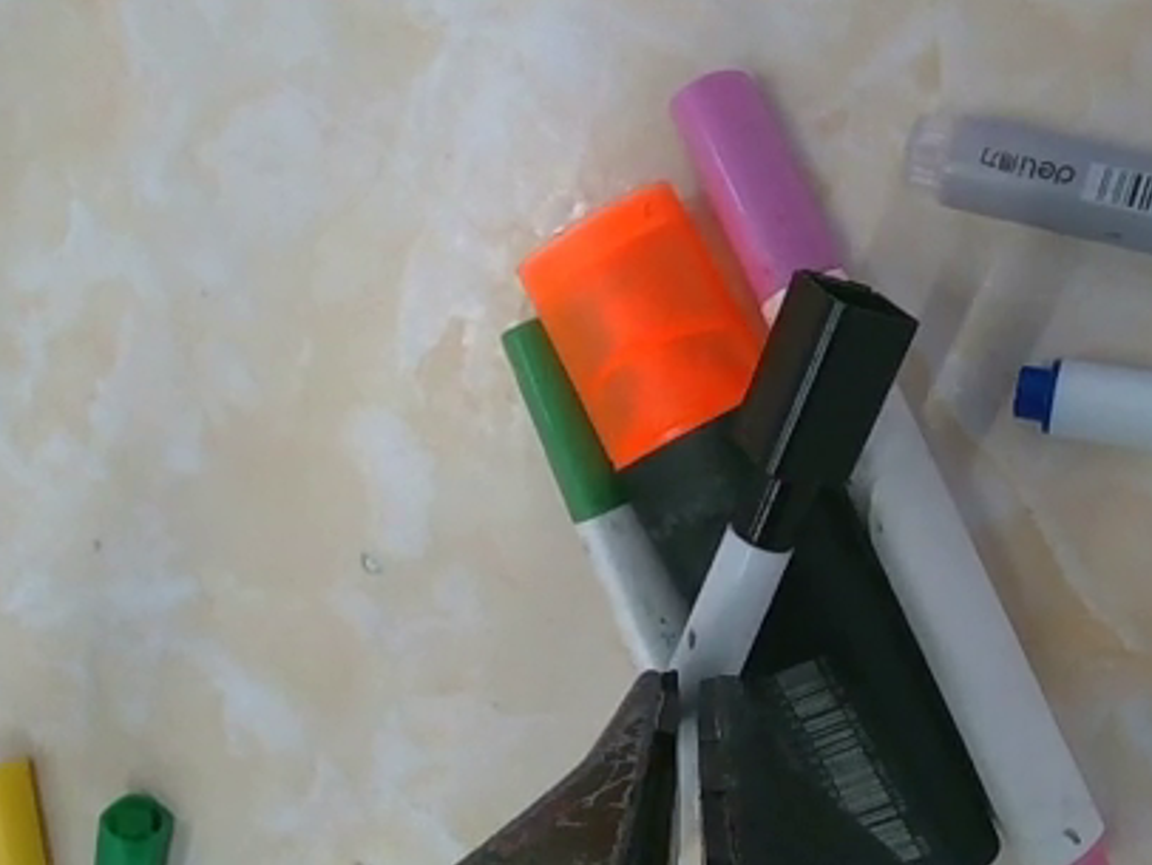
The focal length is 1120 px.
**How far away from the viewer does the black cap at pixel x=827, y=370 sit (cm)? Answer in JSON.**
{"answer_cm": 13}

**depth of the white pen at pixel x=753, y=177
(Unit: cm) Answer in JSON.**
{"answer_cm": 15}

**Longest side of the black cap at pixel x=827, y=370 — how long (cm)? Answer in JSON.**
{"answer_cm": 3}

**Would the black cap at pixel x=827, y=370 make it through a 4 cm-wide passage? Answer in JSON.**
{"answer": true}

